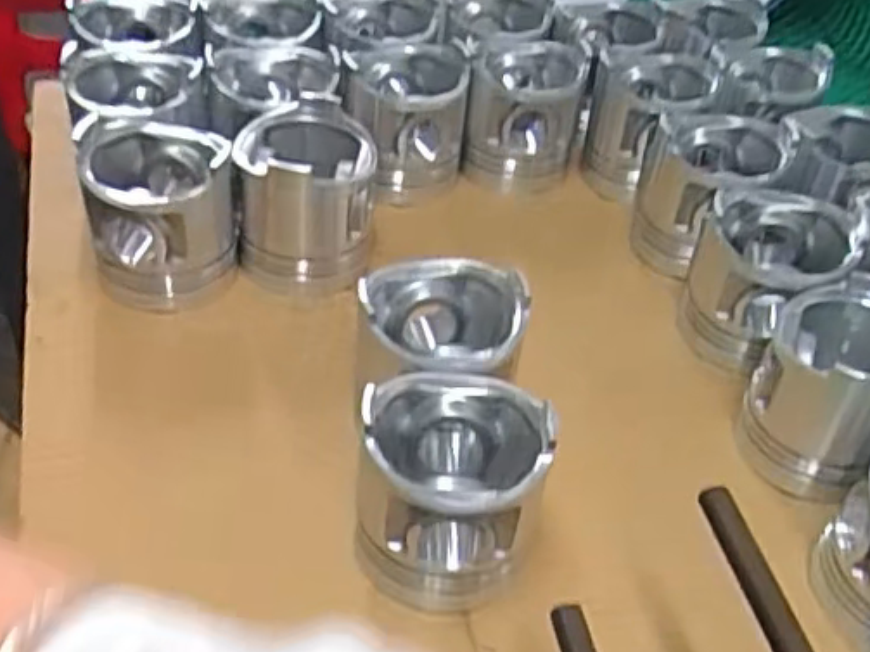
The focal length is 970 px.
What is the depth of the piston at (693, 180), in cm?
62.9
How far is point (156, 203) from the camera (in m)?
0.53
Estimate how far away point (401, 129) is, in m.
0.63
